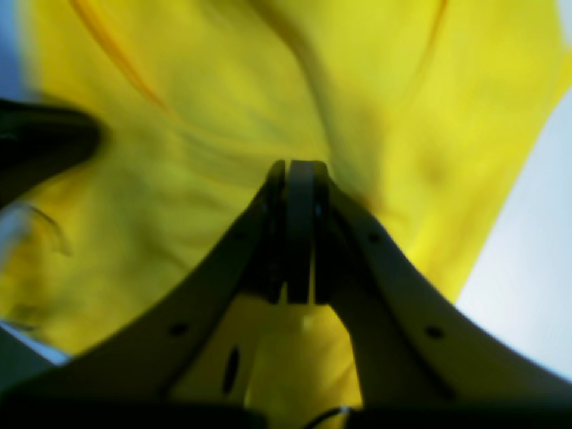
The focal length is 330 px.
> What distance separates the point at (x=310, y=140) from the camera?
A) 13.6 centimetres
B) 21.8 centimetres
C) 35.0 centimetres
A) 13.6 centimetres
> How far does the point at (x=9, y=251) sit from the point at (x=227, y=215)?
A) 13.7 centimetres
B) 58.2 centimetres
C) 28.2 centimetres
A) 13.7 centimetres
> Is it the point at (x=9, y=251) or the point at (x=209, y=90) that's closer to the camera?
A) the point at (x=209, y=90)
B) the point at (x=9, y=251)
A) the point at (x=209, y=90)
> What is the depth value of the point at (x=405, y=214)?
A) 13.2 centimetres
B) 23.1 centimetres
C) 40.4 centimetres
A) 13.2 centimetres
